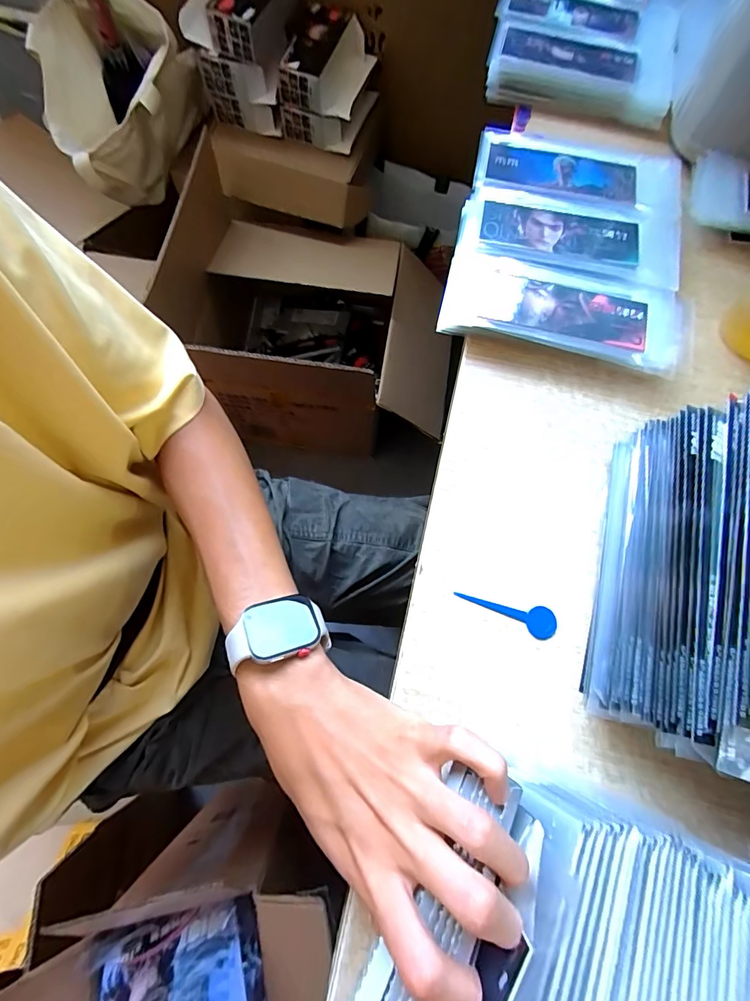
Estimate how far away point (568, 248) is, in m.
0.37
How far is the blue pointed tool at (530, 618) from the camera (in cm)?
31.4
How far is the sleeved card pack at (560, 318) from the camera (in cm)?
36.9
